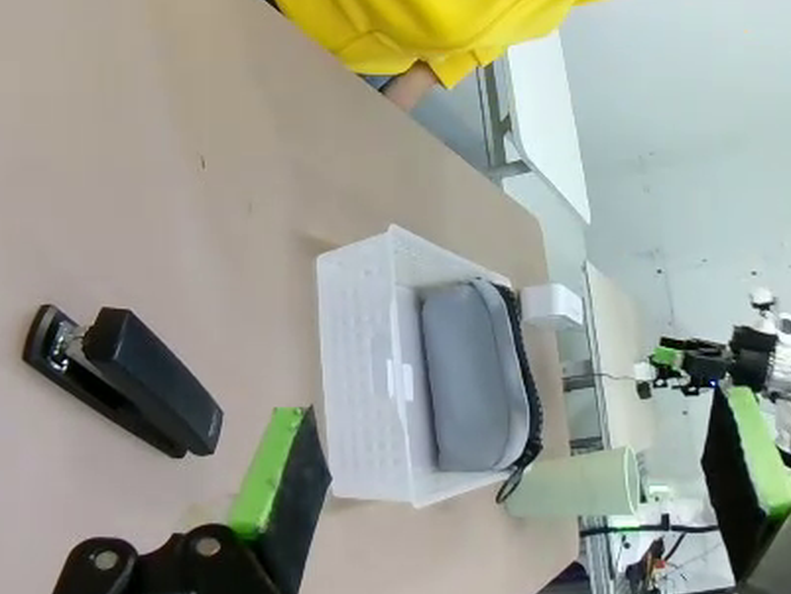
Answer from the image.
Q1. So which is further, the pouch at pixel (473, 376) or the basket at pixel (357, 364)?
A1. the pouch

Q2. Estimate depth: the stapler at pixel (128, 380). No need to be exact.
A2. 30 centimetres

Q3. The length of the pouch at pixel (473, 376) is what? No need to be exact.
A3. 19 centimetres

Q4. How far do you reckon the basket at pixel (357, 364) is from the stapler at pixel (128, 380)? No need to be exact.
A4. 24 centimetres

